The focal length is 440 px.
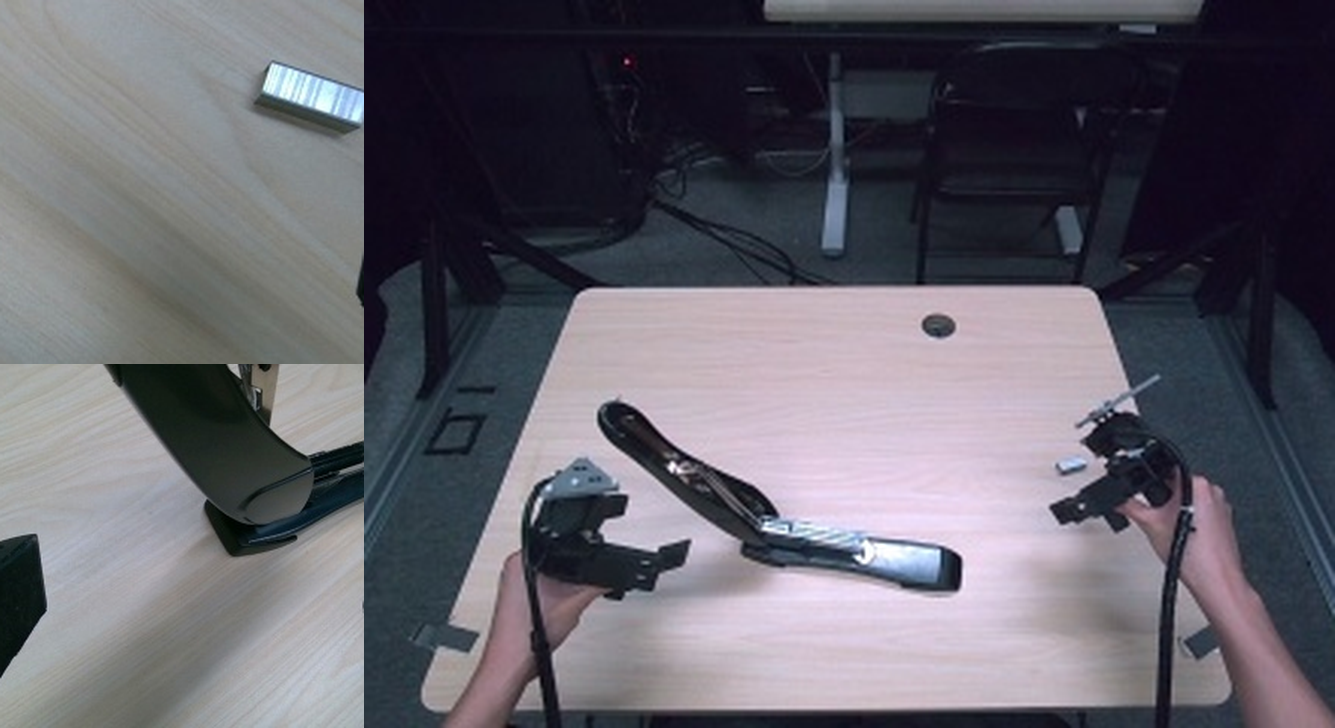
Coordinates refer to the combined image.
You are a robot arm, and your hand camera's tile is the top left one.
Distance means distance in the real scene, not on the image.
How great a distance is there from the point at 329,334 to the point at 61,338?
9.2 cm

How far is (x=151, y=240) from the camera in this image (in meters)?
0.15

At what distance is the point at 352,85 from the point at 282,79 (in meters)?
0.03

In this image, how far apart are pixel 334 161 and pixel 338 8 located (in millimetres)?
54

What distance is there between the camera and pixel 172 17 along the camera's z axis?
6.34 inches

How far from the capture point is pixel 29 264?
5.91 inches

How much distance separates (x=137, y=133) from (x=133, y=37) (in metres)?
0.04

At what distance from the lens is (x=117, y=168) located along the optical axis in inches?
6.12

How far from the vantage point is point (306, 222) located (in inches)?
6.28

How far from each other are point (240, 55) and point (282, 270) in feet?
0.25

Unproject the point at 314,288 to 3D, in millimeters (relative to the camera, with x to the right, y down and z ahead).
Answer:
(44, 37, 158)

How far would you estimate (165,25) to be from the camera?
0.527 feet

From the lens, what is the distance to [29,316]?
14.9 cm

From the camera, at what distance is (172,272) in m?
0.15

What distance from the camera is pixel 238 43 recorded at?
0.16 meters

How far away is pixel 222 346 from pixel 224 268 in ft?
0.09

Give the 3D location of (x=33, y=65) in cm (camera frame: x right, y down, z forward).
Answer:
(-5.5, -4.3, 15.6)

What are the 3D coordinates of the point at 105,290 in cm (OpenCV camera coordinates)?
(-2.7, 3.8, 15.2)
